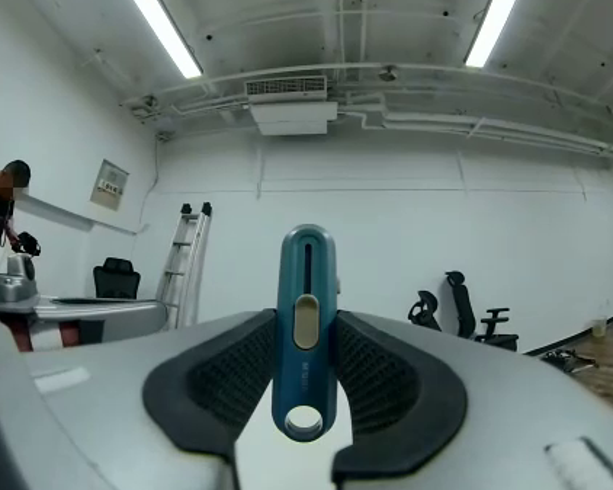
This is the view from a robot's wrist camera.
Prompt: Of the spot at (154, 151) and the spot at (291, 44), which sits deeper in the scene?
A. the spot at (154, 151) B. the spot at (291, 44)
Response: A

Prompt: depth from camera for the spot at (436, 124)
A. 970 cm B. 1898 cm
Response: A

Prompt: Tell me the distance from the viewpoint to the spot at (484, 201).
A. 1053 cm B. 357 cm C. 613 cm D. 208 cm
Response: A

Prompt: What's the camera depth reading for the spot at (436, 247)?
A. 603 cm B. 1053 cm C. 345 cm D. 1838 cm
Response: B

Prompt: Distance, the spot at (456, 149) to the spot at (484, 201)?
A. 96 cm B. 183 cm C. 668 cm D. 349 cm
Response: D

Prompt: Along the viewing direction, how far away is the spot at (456, 149)?
A. 3975 cm B. 1130 cm C. 2119 cm D. 602 cm
Response: B

Prompt: What's the camera depth reading for the spot at (199, 276)?
A. 1168 cm B. 1971 cm
Response: A

